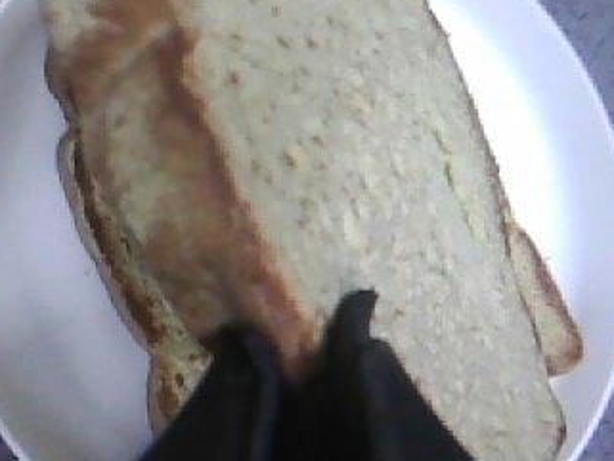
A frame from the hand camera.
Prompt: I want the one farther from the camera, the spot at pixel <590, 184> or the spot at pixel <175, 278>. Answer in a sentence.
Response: Looking at the spot at pixel <590, 184> and the spot at pixel <175, 278>, the one further back is the spot at pixel <590, 184>.

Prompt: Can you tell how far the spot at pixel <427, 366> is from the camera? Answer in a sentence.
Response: Measured from the camera, the spot at pixel <427, 366> is 14.7 cm away.

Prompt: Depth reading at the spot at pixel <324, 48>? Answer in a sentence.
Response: The distance between the lens and the spot at pixel <324, 48> is 14.0 cm.

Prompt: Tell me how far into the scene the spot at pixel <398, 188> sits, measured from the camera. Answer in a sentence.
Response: The distance between the lens and the spot at pixel <398, 188> is 15.0 cm.

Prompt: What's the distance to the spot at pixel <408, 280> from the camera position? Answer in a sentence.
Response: Measured from the camera, the spot at pixel <408, 280> is 14.7 cm away.

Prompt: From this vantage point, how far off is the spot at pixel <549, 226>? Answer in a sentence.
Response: In camera coordinates, the spot at pixel <549, 226> has a depth of 26.9 cm.

